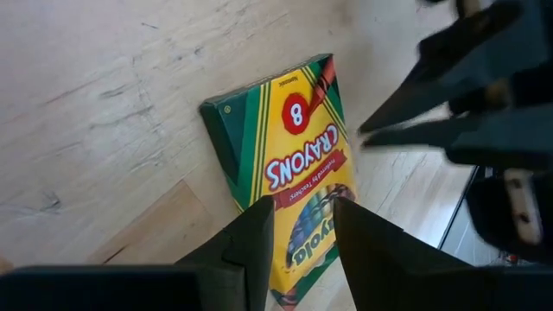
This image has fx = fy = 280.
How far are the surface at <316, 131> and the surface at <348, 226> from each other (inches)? 2.4 inches
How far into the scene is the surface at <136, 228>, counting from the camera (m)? 0.095 metres
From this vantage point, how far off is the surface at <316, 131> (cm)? 13.9 centimetres
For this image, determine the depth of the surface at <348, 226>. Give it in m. 0.088 metres
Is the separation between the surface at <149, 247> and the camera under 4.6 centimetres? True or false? false
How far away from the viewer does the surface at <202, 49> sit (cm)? 10.3 centimetres
